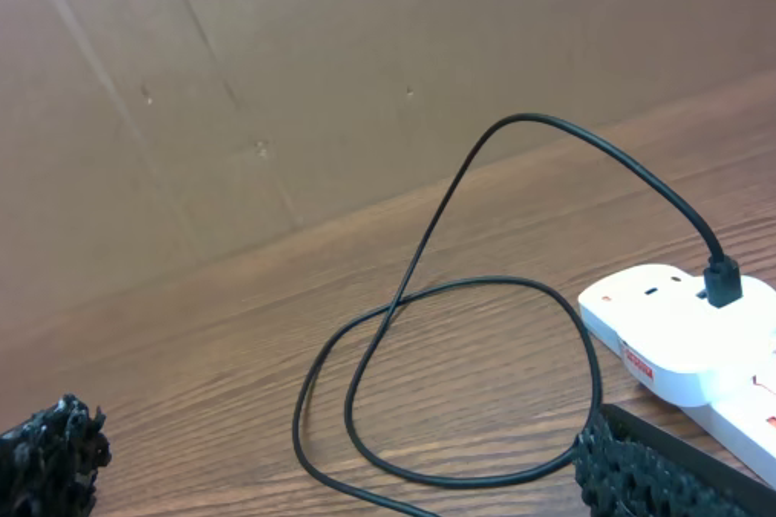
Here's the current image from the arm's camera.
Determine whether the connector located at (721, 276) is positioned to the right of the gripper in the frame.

Yes

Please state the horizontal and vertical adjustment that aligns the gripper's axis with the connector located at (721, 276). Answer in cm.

right by 17.2 / down by 3.6

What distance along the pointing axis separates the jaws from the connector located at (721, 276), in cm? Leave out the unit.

13.0

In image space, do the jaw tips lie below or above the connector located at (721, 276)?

Below

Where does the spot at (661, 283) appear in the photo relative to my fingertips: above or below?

Above

